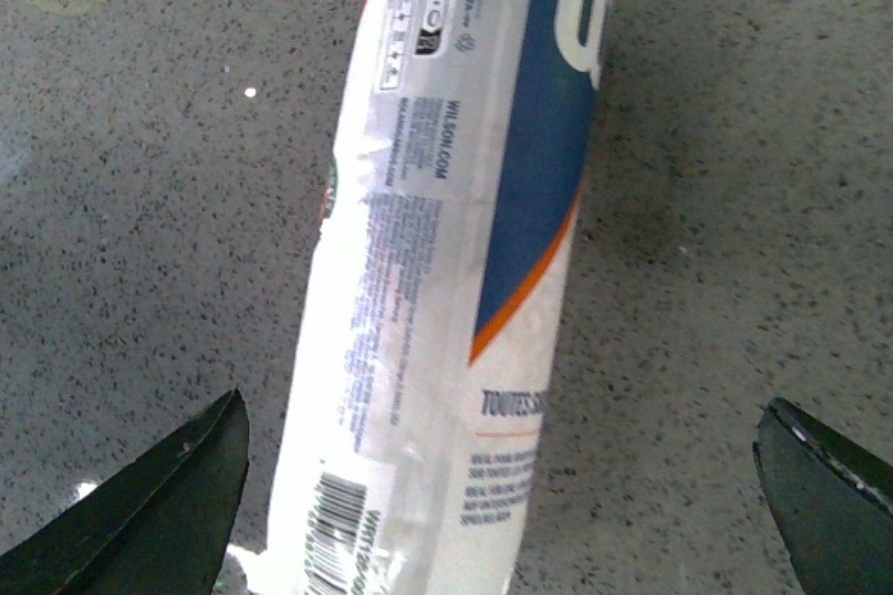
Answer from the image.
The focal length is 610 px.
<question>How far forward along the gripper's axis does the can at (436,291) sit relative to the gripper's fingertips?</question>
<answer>Estimated 2.0 in.</answer>
